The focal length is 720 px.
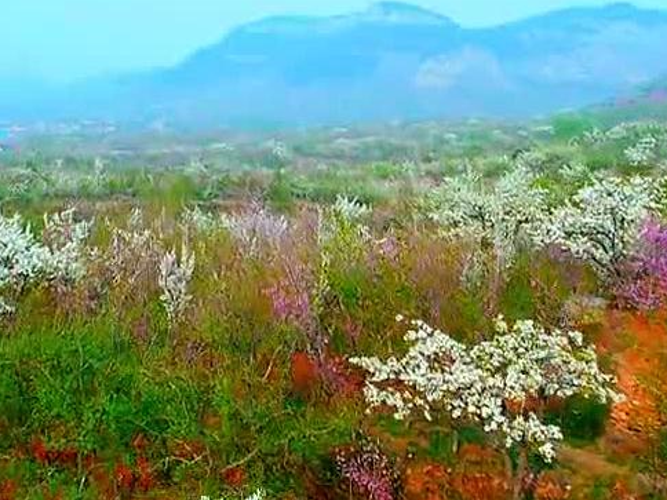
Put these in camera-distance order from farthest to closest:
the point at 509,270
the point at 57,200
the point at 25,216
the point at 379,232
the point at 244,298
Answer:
the point at 57,200
the point at 25,216
the point at 379,232
the point at 509,270
the point at 244,298

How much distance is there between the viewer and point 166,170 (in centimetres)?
3544

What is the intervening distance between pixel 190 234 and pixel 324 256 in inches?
192

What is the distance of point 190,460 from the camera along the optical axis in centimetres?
738

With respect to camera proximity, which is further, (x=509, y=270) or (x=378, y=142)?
(x=378, y=142)

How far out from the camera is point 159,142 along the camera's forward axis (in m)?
51.7

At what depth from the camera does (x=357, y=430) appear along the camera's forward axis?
778 cm

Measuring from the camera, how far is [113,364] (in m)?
7.66

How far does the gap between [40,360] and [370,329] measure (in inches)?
159

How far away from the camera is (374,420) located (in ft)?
27.4

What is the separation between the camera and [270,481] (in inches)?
288

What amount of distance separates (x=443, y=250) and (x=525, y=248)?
7.52 feet

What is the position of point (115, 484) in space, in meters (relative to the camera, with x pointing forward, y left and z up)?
(7.43, 2.30, -2.46)

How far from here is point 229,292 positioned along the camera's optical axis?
9404mm

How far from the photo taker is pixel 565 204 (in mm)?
13704

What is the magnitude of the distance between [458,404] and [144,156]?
3858cm

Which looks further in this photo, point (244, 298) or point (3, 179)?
point (3, 179)

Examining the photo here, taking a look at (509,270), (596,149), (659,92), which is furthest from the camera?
(659,92)

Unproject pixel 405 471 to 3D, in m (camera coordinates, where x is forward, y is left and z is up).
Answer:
(7.94, -0.73, -2.35)

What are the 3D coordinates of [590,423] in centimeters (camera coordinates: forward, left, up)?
(891, -291, -199)

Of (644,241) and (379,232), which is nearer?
(644,241)

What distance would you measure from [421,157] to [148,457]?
128 ft

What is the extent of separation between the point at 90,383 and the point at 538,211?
905cm
